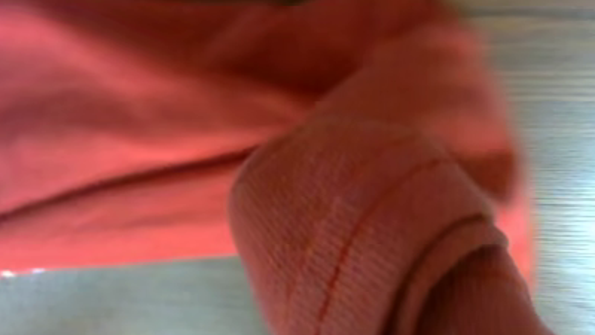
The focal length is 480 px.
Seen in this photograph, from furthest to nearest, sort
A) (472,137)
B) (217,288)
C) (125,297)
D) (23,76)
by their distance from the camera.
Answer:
(125,297), (217,288), (23,76), (472,137)

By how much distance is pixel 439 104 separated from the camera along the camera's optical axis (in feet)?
0.51

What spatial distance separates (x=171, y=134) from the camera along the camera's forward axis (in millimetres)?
183

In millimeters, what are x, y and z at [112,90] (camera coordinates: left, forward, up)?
(66, 185, 28)

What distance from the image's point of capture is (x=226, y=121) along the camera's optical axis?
17.6 centimetres

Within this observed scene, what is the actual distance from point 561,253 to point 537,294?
24 mm

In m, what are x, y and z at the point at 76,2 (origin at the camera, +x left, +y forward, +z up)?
(0.079, 0.187, 0.060)

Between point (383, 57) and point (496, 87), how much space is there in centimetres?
4.3

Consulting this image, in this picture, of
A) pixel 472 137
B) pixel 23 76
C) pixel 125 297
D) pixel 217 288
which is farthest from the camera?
pixel 125 297

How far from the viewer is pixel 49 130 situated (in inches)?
7.72

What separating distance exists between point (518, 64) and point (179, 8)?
119 millimetres

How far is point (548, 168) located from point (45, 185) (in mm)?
200

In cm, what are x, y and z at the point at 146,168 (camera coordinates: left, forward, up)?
(5.7, 19.5, -0.1)

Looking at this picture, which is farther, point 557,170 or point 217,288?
point 217,288

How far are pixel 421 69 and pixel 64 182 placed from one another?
0.15 meters

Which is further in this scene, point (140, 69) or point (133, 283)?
point (133, 283)

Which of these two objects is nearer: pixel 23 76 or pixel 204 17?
pixel 204 17

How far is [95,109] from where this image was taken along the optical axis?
188mm

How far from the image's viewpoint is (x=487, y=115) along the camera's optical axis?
164 millimetres

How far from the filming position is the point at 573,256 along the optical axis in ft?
0.61

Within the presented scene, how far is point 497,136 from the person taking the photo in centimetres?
16.8

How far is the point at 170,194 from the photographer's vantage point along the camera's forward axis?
0.650ft
